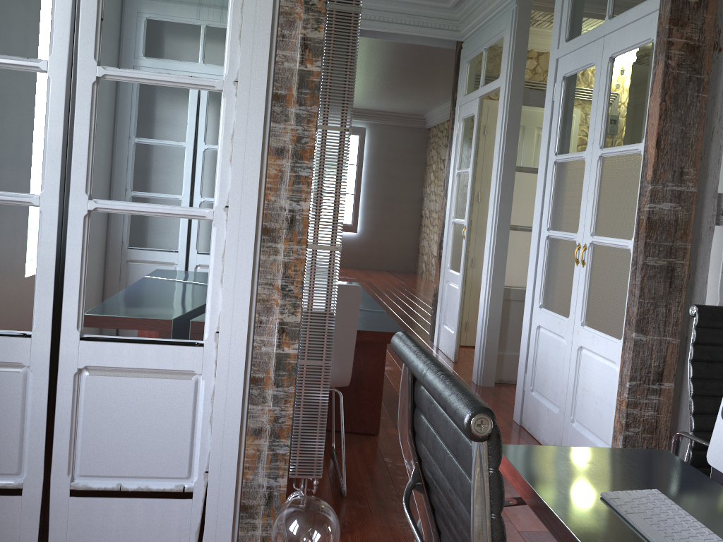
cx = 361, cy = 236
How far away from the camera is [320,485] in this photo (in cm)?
274

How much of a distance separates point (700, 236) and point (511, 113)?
2354 mm

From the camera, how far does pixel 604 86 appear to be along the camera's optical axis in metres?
3.08

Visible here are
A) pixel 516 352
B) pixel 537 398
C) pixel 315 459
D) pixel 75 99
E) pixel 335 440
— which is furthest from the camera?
pixel 516 352

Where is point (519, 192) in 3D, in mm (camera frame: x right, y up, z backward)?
(1161, 322, -4599)

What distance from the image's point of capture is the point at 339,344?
8.42 feet

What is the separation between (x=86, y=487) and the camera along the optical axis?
2.09 metres

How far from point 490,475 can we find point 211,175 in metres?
1.60

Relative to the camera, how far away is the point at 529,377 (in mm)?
3688

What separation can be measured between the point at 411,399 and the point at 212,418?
122 cm

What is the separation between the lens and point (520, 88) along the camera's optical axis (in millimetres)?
4435

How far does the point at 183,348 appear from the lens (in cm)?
210

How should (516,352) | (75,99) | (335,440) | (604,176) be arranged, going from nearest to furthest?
1. (75,99)
2. (604,176)
3. (335,440)
4. (516,352)

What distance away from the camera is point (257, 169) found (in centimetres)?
209

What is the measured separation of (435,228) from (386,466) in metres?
8.09

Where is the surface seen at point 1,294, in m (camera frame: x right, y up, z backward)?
(-1.17, -0.19, -2.03)

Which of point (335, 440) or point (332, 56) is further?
point (335, 440)

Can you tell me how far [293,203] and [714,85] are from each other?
1551mm

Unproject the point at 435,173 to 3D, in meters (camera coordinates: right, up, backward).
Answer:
(1.33, 1.11, -11.14)

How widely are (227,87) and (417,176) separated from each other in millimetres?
10089

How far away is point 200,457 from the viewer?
7.01ft

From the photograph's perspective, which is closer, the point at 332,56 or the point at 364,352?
the point at 332,56

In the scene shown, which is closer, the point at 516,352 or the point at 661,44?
the point at 661,44
